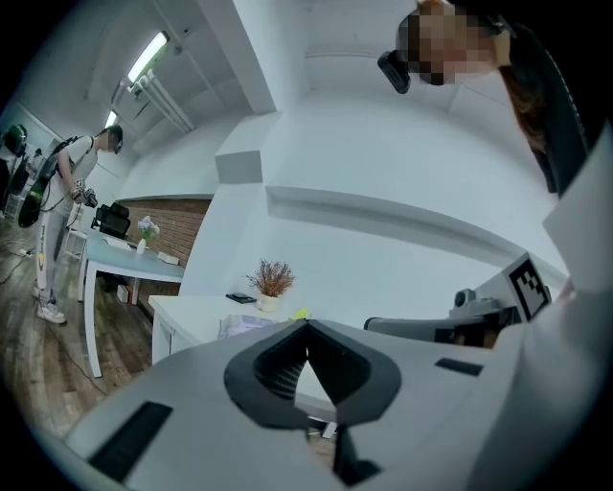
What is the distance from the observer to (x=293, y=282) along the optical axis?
0.868 metres

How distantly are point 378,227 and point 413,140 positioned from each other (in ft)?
2.449

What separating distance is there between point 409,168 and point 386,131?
39.5 cm

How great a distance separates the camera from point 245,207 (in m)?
0.848

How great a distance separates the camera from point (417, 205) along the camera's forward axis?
26.26 inches

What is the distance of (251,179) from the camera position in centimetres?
89.2

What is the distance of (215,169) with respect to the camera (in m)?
1.176

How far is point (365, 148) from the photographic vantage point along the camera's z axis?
2.698 feet

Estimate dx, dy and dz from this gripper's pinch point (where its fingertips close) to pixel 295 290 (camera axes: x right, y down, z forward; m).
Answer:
(-0.072, 0.211, 0.744)

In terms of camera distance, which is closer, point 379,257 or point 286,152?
point 379,257

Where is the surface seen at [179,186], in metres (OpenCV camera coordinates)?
(-1.431, -0.682, 1.256)

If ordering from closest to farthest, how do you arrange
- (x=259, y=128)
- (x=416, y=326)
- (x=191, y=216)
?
(x=416, y=326) < (x=259, y=128) < (x=191, y=216)

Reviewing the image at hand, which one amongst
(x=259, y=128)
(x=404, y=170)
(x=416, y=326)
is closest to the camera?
(x=416, y=326)

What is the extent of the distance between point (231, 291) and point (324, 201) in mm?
792

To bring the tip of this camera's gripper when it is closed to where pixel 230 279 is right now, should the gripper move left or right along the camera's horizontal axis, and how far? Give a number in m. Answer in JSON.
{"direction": "left", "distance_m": 0.429}

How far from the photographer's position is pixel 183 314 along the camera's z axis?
338mm

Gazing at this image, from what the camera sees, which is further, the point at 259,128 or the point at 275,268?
the point at 259,128

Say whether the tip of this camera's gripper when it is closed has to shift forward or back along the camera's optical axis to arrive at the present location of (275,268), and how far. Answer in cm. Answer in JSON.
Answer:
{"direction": "forward", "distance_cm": 61.1}

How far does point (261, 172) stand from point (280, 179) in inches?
5.24

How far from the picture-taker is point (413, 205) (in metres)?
0.673

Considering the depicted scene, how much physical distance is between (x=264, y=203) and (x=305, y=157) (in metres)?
0.423

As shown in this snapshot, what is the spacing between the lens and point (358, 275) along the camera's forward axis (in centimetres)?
79.6

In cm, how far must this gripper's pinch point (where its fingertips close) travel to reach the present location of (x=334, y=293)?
74.0

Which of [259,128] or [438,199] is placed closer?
[438,199]

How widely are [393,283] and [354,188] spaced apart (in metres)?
0.586

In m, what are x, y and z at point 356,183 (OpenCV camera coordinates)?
(0.292, -0.364, 0.770)

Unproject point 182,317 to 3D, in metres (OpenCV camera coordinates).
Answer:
(-0.353, 0.204, 0.313)
